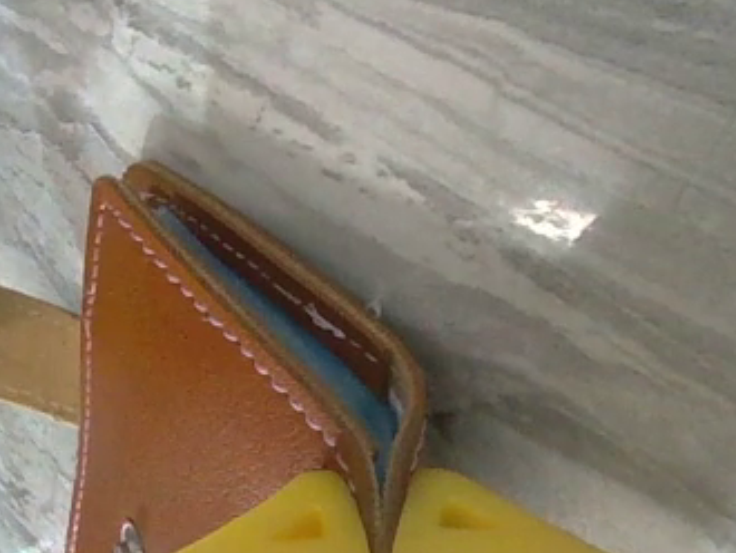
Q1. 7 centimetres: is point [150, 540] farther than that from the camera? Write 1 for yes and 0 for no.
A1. 1

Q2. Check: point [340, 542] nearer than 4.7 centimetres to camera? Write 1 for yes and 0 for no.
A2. 0

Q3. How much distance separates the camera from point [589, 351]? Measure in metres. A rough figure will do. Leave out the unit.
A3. 0.09

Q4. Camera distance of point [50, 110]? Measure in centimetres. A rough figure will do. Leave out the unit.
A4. 15

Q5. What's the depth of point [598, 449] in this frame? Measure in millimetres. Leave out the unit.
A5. 100

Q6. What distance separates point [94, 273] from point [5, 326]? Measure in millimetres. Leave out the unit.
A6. 39

